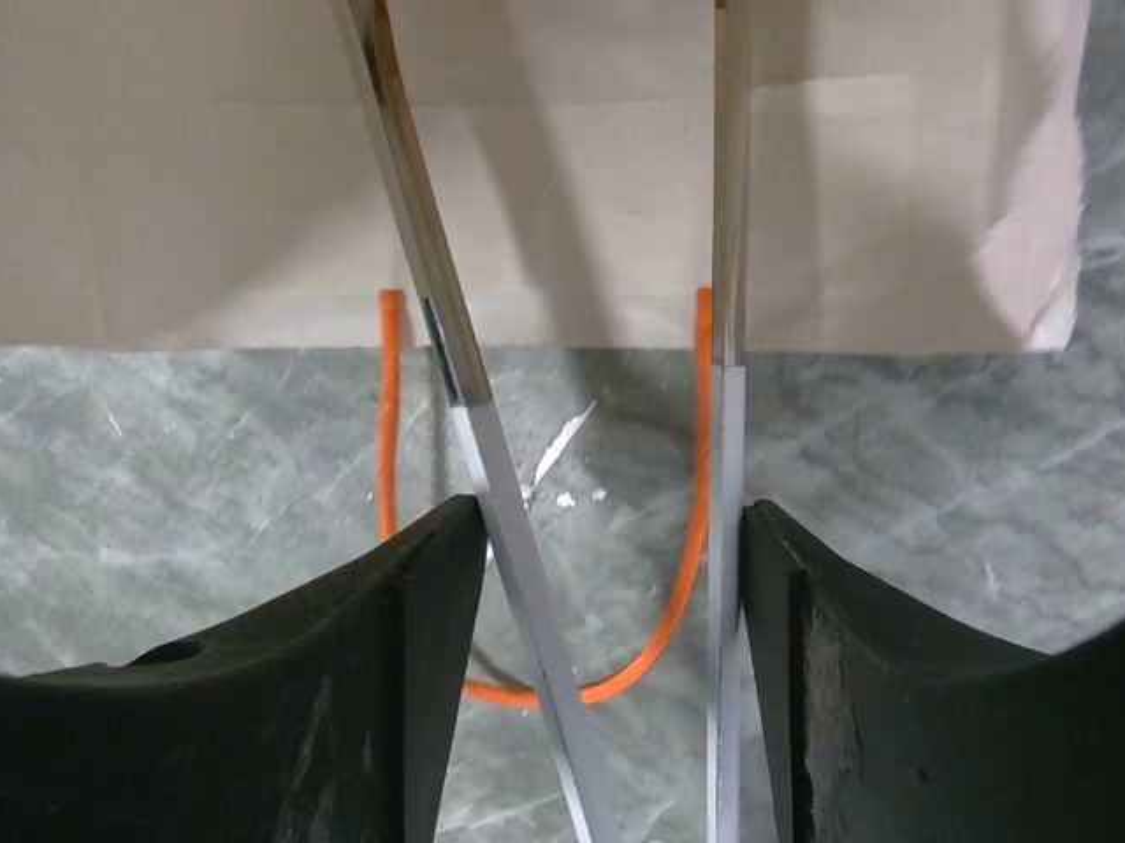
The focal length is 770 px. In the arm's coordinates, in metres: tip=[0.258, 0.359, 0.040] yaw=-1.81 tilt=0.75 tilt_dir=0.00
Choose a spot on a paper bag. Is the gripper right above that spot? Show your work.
Paper bag: pixel (132, 192)
Where the gripper would land: (646, 478)
Error right in the image ≈ -0.132 m
Error up in the image ≈ 0.069 m
Image right, in the arm's axes = (cos(yaw), sin(yaw)) = (cos(-1.81), sin(-1.81)) = (-0.237, -0.972)
Image up, in the arm's axes = (-sin(yaw), cos(yaw)) = (0.972, -0.237)
Move = error right × image right + error up × image up = -0.132 × (-0.237, -0.972) + 0.069 × (0.972, -0.237) = (0.098, 0.112) m
Goal = tip + move = (0.258, 0.359) + (0.098, 0.112) = (0.356, 0.471) m
Length of the move = √(0.098² + 0.112²) = 0.149 m
Lined up (within 0.02 m)? 0.149 ≥ 0.02, so no
